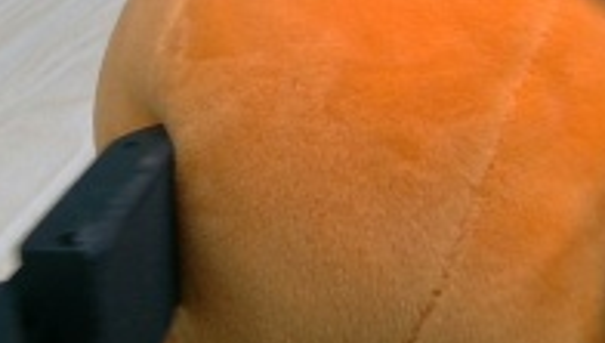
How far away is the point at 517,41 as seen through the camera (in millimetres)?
76

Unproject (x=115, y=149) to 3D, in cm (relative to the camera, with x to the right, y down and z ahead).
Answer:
(-2.2, -0.3, 8.2)

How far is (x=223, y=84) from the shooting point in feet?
0.26

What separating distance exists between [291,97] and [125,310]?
0.03m

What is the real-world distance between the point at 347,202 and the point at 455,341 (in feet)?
0.06

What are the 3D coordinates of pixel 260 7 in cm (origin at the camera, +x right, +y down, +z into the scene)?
(-0.5, -2.0, 8.2)

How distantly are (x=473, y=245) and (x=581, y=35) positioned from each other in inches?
1.27

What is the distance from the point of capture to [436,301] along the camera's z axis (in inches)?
2.78

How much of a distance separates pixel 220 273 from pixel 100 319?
0.058 ft

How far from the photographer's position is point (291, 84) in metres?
0.08

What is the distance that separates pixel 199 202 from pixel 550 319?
42mm

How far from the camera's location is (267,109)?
0.252 feet

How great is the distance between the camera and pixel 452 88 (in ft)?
0.24

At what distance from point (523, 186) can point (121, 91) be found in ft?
0.18

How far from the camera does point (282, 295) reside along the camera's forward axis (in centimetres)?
7.4

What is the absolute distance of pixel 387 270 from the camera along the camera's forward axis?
0.234 ft

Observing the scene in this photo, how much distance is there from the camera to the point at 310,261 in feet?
0.24

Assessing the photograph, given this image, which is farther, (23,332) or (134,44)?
(134,44)

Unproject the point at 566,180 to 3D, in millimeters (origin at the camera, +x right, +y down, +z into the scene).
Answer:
(30, 1, 75)
